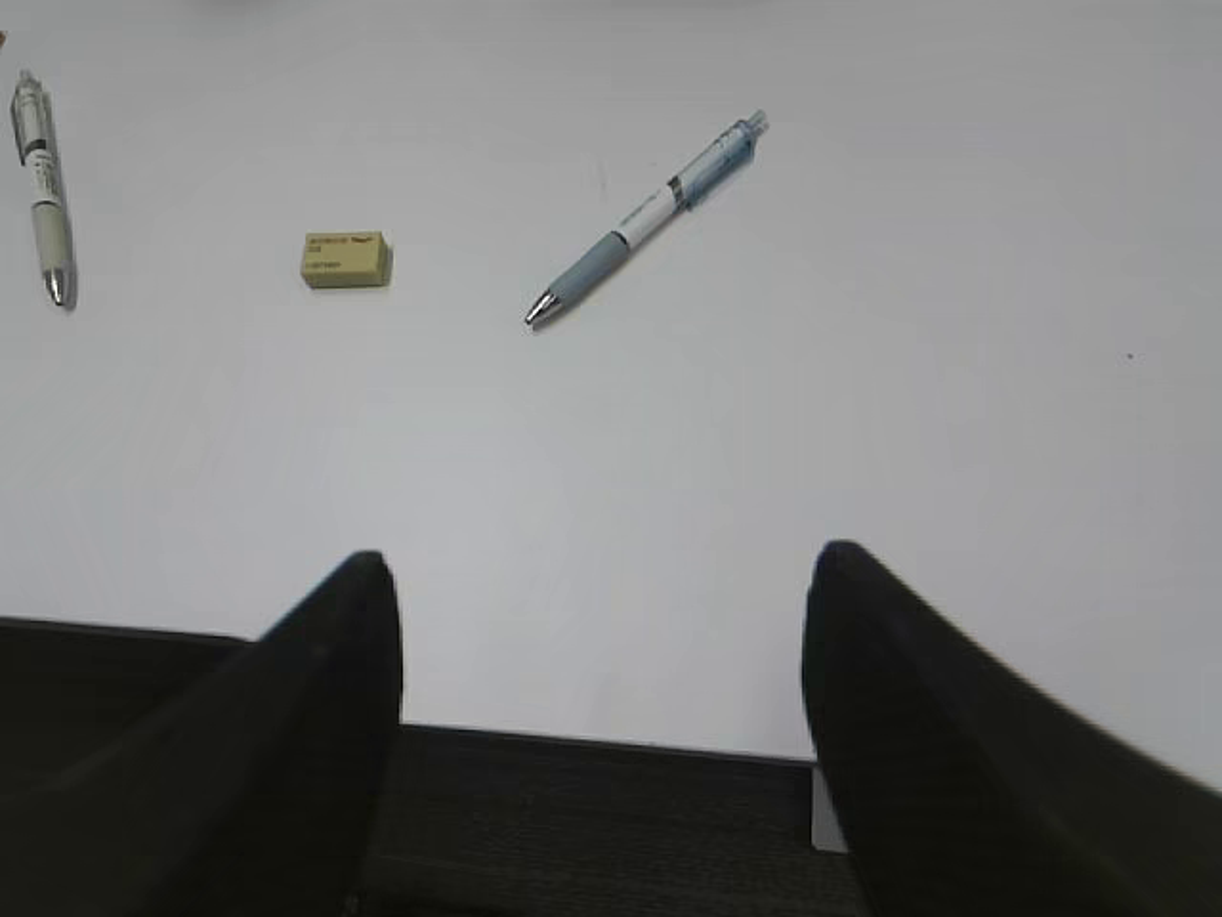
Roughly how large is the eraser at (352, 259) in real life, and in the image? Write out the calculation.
True size ≈ 3.5 cm
Opposite edges: (302, 261), (389, 258)
Apparent size = √((389 − 302)² + (261 − 258)²) = 87 px
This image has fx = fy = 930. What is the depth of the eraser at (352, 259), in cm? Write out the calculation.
Depth = focal length × true size / apparent size = 930 × 3.5 / 87 = 37.4 cm
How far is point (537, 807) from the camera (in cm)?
101.6
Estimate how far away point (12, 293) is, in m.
0.400
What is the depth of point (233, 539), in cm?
34.5
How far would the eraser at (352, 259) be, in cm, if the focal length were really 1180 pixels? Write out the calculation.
Depth = focal length × true size / apparent size = 1180 × 3.5 / 87 = 47.5 cm
